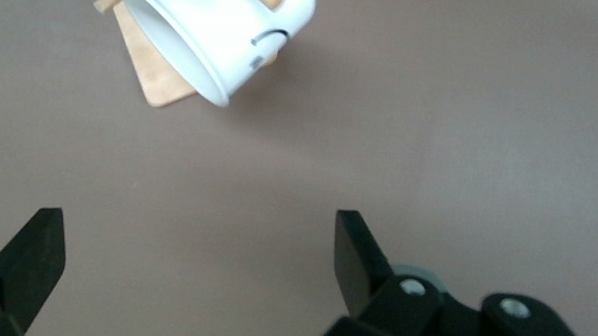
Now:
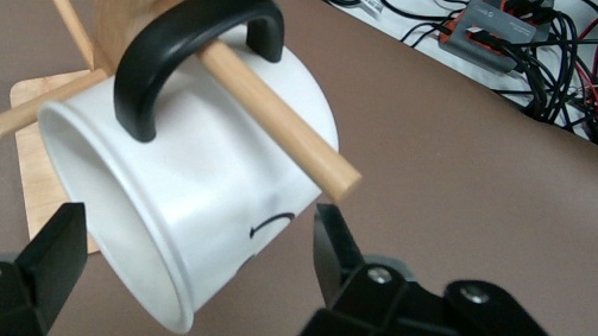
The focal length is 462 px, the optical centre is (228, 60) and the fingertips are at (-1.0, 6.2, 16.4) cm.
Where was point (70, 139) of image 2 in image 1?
[142, 5]
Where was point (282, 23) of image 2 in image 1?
out of view
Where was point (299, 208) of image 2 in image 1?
[289, 28]
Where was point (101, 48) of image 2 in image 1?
out of view
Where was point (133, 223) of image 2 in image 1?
[185, 47]
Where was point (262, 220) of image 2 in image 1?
[259, 34]
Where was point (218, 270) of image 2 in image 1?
[237, 66]
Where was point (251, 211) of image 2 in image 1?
[251, 30]
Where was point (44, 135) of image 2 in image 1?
[130, 9]
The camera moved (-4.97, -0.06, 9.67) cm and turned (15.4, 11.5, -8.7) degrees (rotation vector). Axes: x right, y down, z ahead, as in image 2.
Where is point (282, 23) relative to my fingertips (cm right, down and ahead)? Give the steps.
Match in image 1: out of view, so can't triangulate
Depth ≈ 15.6 cm
Right of the camera = (x - centre x) * depth / focal length = (282 - 228) * 15.6 / 462 = 1.8 cm
Down from the camera = (y - centre y) * depth / focal length = (23 - 60) * 15.6 / 462 = -1.2 cm
From the fingertips = (right, down, depth) - fingertips = (1.8, -1.2, 15.6) - (-1.0, 6.2, 16.4) = (2.8, -7.4, -0.8) cm
Between the fingers? no
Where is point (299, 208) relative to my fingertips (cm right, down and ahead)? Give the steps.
Match in image 1: (289, 28)
Lens distortion: small
With the camera's turn undone = (289, 28) rotated by (-15.4, -11.5, 8.7) degrees = (191, 156)
Shift in x = 191 - 299 = -108 px
Pixels from centre = 191 - 228 = -37 px
Depth = (focal length * move right - pixels from centre * move ahead) / shift = (462 * (-4.97) - (-37) * 9.67) / (-108) = (-2296.14 - (-357.79)) / (-108) = -1938.35 / (-108) = 17.9 cm
Right of the camera = (x - centre x) * depth / focal length = (299 - 228) * 17.9 / 462 = 2.8 cm
Down from the camera = (y - centre y) * depth / focal length = (208 - 60) * 17.9 / 462 = 5.7 cm
From the fingertips = (right, down, depth) - fingertips = (2.8, 5.7, 17.9) - (-1.0, 6.2, 16.4) = (3.8, -0.5, 1.5) cm
Between the fingers? no
